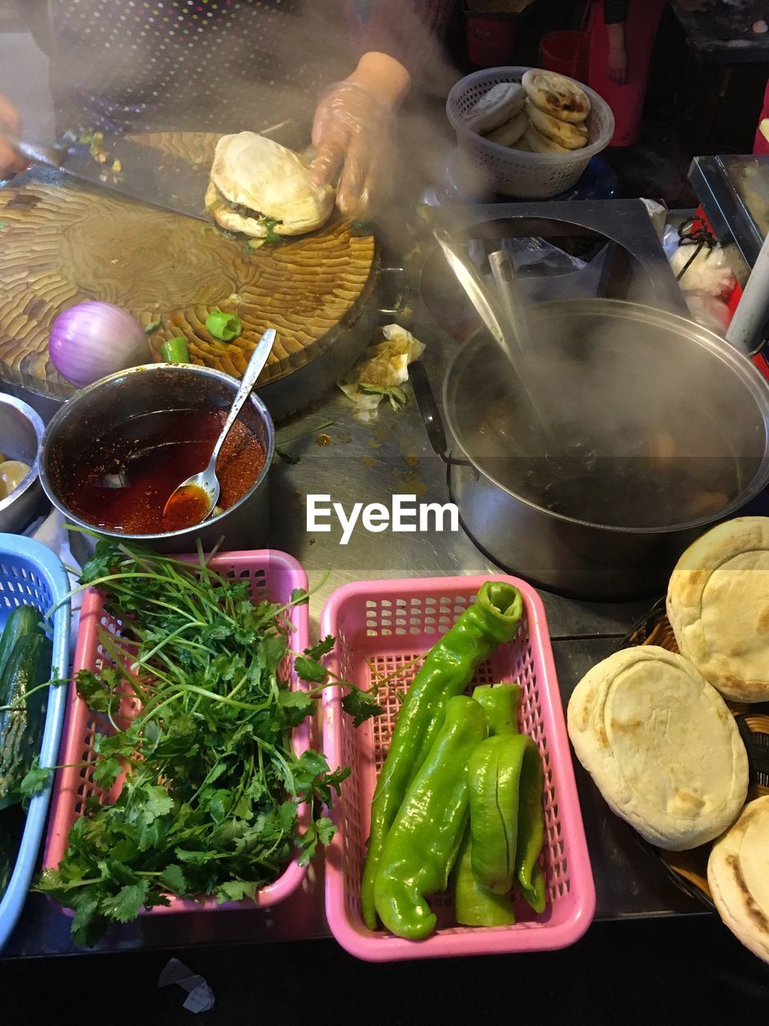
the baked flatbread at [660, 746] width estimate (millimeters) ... 127
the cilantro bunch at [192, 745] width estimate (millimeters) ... 193
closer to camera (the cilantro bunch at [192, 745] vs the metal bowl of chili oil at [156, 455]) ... cilantro bunch
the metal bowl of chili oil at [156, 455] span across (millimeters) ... 168
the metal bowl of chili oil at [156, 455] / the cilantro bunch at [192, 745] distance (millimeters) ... 227
